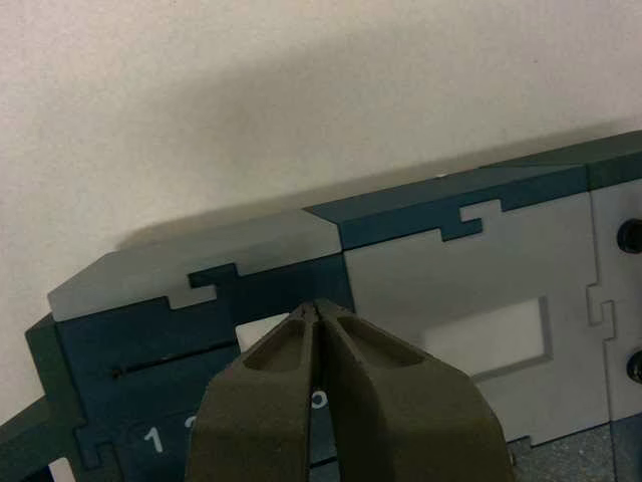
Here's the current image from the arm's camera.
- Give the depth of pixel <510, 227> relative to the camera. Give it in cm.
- roughly 16.7 cm
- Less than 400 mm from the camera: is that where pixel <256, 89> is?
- yes
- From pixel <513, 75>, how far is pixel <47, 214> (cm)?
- roughly 25.9 cm
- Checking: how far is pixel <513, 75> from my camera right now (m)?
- roughly 0.251 m
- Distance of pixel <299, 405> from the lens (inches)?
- roughly 3.0 in
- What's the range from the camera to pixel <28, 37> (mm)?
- roughly 195 mm
